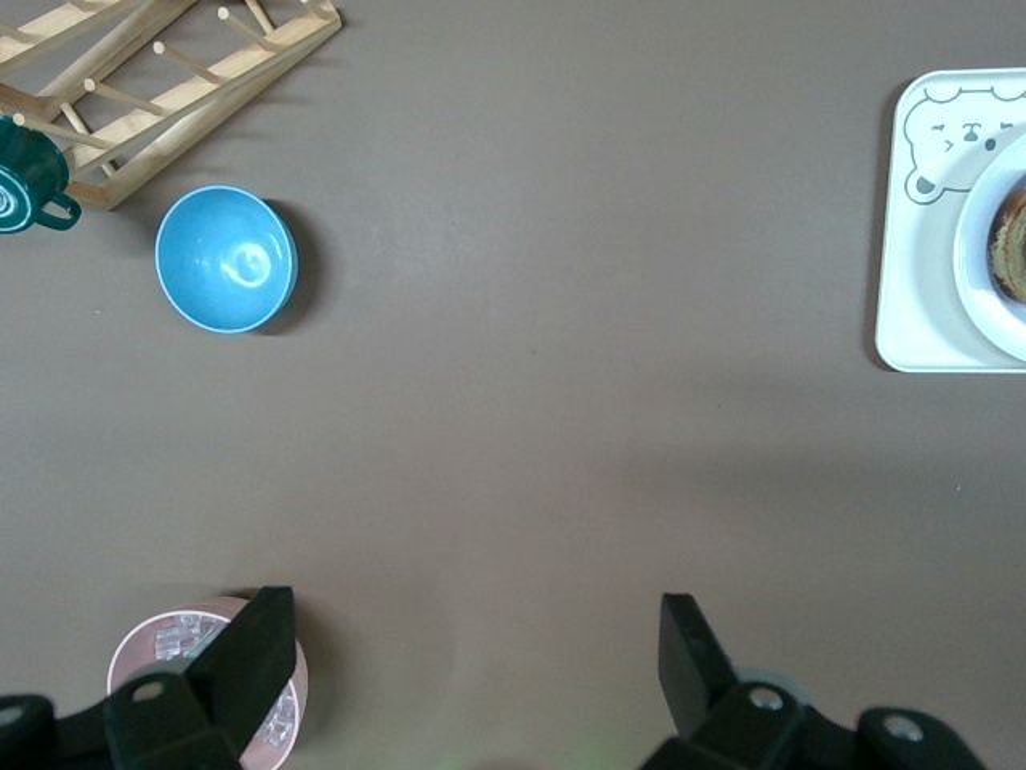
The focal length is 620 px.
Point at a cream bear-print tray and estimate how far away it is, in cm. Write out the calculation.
Location: (956, 119)
Edge pixels: (950, 71), (950, 371)
Apparent size = 371 - 71 = 300 px
Actual size ≈ 26.8 cm
Depth = focal length * actual size / apparent size = 620 * 26.8 / 300 = 55.4 cm
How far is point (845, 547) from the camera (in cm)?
62.0
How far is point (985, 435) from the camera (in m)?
0.593
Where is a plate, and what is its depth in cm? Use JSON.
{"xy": [999, 316], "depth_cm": 57.0}
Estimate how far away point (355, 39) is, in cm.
58.4
